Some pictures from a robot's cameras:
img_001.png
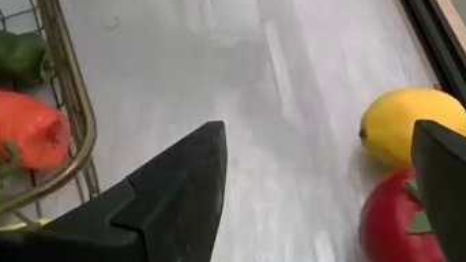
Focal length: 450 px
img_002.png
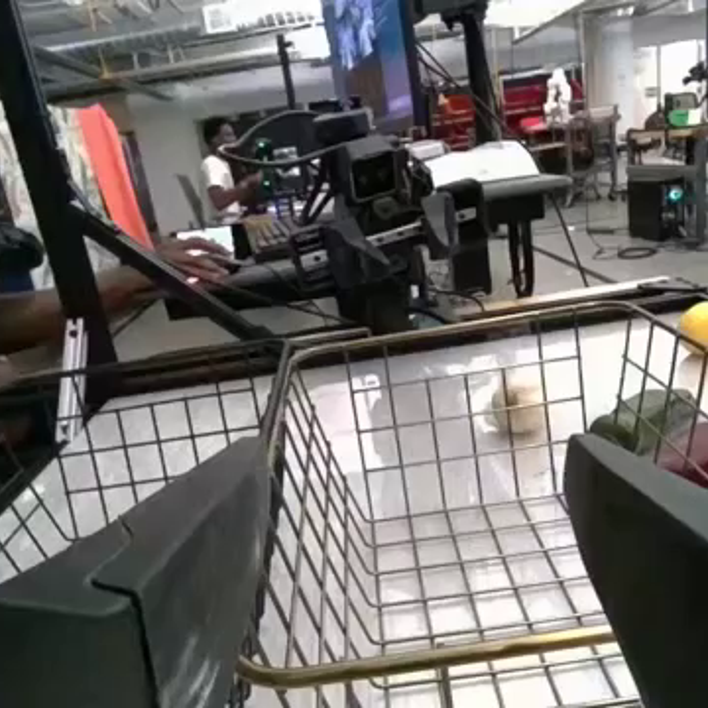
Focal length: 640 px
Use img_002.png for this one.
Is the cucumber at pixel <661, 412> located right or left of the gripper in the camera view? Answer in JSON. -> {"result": "right"}
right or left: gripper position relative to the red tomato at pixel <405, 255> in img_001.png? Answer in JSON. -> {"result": "left"}
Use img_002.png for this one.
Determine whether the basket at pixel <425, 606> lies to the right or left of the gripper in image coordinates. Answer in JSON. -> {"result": "right"}
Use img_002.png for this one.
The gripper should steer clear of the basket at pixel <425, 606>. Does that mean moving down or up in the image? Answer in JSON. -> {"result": "up"}
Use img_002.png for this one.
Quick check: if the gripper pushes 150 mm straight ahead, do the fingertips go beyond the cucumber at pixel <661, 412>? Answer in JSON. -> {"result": false}
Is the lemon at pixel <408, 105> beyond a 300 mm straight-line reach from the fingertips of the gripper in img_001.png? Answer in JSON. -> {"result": false}
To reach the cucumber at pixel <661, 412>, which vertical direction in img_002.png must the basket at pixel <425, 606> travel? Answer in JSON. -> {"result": "up"}
